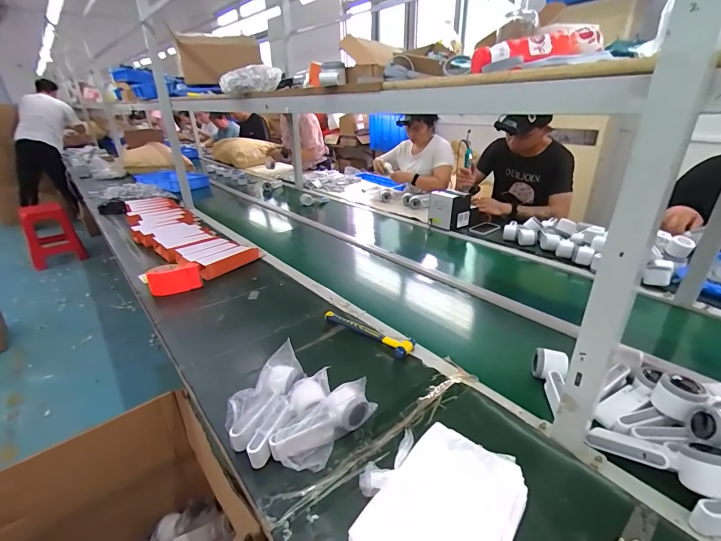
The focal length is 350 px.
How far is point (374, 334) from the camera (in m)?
0.824
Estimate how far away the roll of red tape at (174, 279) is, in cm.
107.0
